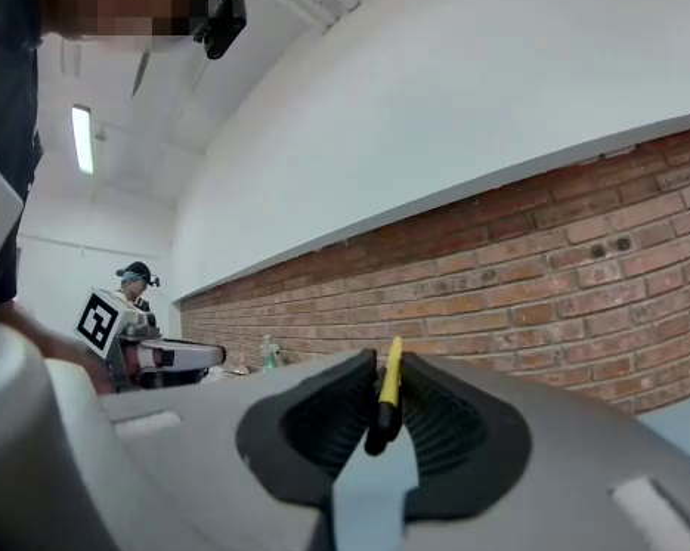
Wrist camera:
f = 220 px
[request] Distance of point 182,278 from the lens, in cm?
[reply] 244.1 cm
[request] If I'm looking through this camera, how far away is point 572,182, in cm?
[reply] 34.7 cm
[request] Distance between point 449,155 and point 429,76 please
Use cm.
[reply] 30.1 cm
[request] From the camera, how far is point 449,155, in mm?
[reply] 445 mm
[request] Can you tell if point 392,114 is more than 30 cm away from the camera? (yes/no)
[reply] Yes
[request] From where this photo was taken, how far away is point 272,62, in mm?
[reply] 1334 mm
